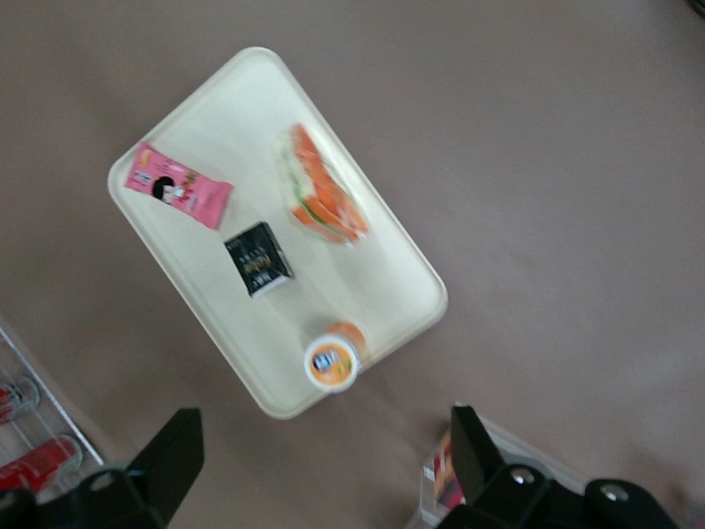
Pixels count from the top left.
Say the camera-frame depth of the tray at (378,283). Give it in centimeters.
49.6 centimeters

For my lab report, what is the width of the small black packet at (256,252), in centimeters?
5.5 centimeters

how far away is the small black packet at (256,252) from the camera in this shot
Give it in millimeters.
483 millimeters

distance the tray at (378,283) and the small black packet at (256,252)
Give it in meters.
0.145 meters

